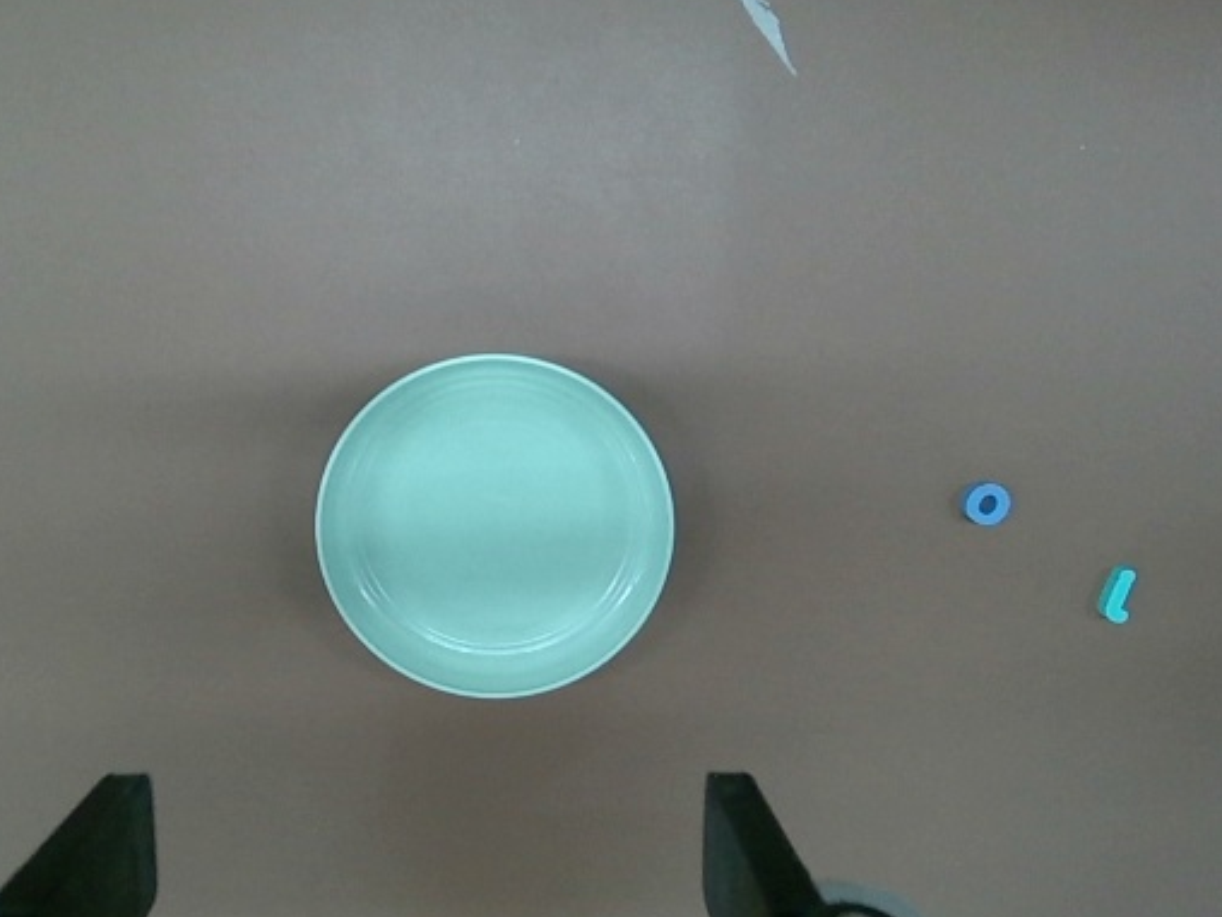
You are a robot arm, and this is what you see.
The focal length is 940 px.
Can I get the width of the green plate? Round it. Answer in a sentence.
Measured across, the green plate comes to 20 cm.
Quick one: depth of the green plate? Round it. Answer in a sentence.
The camera sees the green plate at a depth of 54 cm.
